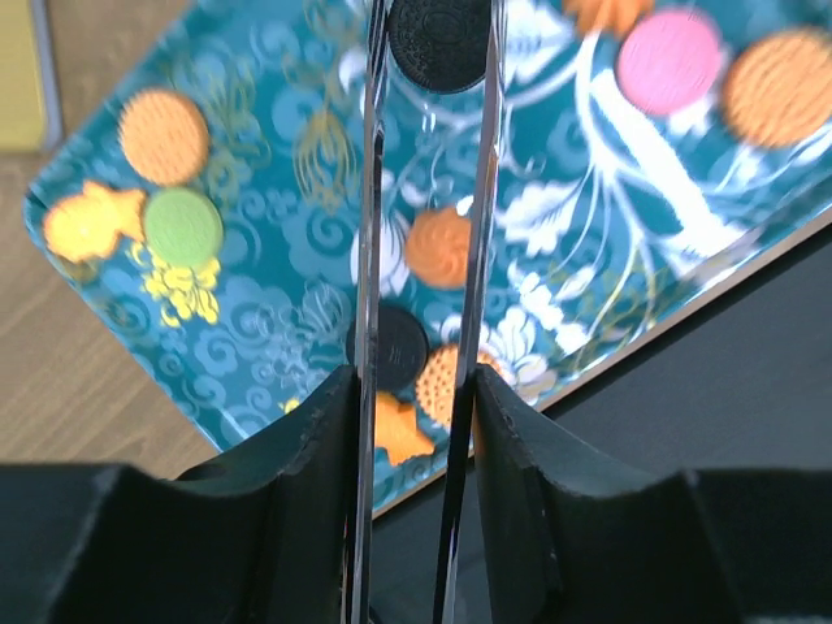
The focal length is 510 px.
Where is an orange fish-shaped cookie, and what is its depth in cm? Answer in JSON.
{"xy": [85, 226], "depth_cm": 27.8}
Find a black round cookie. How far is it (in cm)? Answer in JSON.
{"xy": [403, 338], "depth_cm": 26.6}
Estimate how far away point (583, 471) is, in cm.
7.3
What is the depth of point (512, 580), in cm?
8.1
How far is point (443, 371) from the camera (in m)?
0.28
